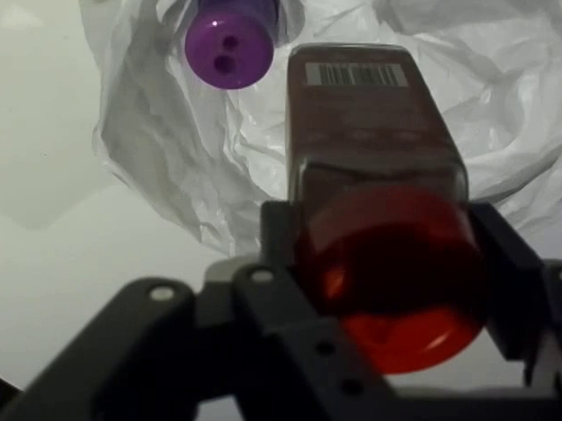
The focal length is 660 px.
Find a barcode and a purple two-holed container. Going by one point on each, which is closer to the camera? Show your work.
Barcode: pixel (325, 74), depth ≈ 20.1 cm
Purple two-holed container: pixel (230, 40), depth ≈ 32.6 cm
Comparison: 20.1 < 32.6
Closer: barcode
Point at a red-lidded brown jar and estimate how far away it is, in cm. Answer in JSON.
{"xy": [389, 263], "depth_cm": 13.5}
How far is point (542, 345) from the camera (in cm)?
11.4
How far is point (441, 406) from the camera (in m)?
0.094
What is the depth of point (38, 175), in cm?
48.1
